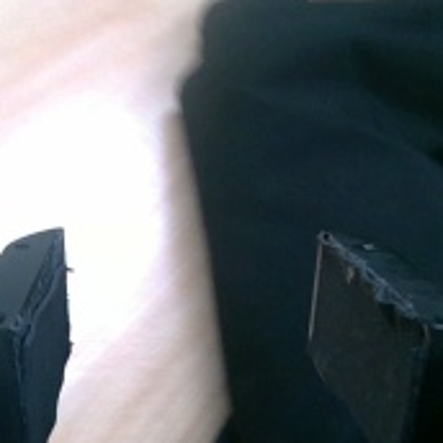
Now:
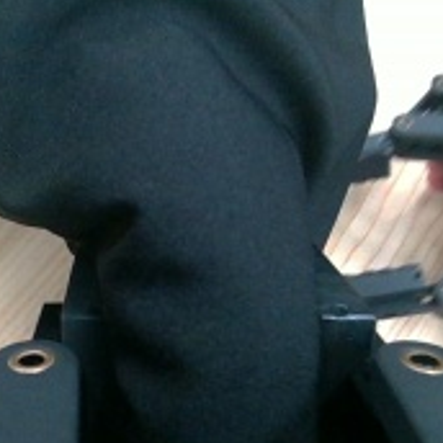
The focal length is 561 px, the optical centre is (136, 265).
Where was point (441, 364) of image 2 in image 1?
on the gripper
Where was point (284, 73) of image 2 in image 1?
moved
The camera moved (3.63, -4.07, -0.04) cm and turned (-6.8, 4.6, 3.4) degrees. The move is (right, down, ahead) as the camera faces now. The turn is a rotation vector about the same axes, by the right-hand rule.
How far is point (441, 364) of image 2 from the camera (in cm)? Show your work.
In image 1: it moves with the camera, so can't triangulate
Depth by eye ≈ 7.3 cm
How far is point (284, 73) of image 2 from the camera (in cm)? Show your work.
In image 1: it moved, so can't triangulate
Depth by eye ≈ 8.3 cm
